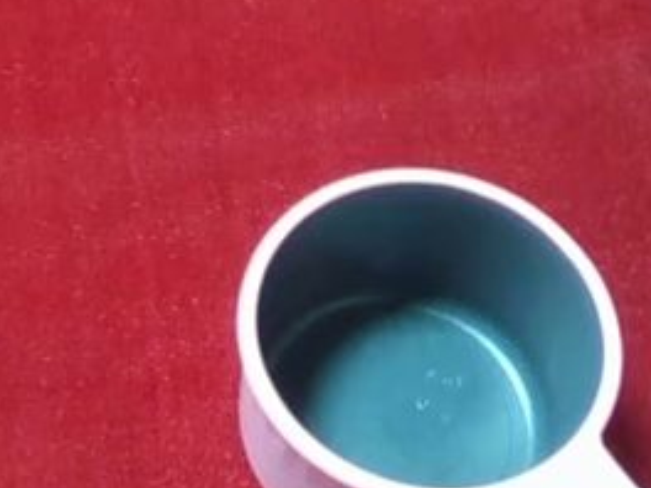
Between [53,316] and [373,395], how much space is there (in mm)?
90

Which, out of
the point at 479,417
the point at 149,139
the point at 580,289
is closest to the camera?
the point at 580,289

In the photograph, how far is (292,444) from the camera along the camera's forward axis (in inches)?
13.33

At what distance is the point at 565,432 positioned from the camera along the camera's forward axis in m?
0.369

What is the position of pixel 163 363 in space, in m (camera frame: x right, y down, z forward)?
(-0.043, 0.033, 0.404)

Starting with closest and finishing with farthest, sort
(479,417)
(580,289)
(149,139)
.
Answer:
(580,289) → (479,417) → (149,139)

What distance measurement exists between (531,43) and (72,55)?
14.2cm

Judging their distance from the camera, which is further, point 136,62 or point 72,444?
point 136,62

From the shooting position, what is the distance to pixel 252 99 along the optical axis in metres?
0.453

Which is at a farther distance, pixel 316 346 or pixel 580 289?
pixel 316 346

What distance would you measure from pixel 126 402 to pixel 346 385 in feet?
0.193

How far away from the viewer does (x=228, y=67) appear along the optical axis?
0.458m

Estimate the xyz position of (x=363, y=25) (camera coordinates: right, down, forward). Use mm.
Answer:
(12, -68, 472)

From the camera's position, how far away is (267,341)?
387 millimetres

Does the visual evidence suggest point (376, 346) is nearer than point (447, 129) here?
Yes

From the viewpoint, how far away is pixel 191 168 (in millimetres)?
438

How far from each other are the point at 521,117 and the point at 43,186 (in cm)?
14.5

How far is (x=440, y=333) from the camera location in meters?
0.415

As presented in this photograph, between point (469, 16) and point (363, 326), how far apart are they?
0.120m

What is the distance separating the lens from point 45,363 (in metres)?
0.400

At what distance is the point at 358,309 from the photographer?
0.416m

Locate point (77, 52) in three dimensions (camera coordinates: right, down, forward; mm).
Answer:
(-76, -59, 455)

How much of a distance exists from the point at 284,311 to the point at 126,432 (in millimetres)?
52
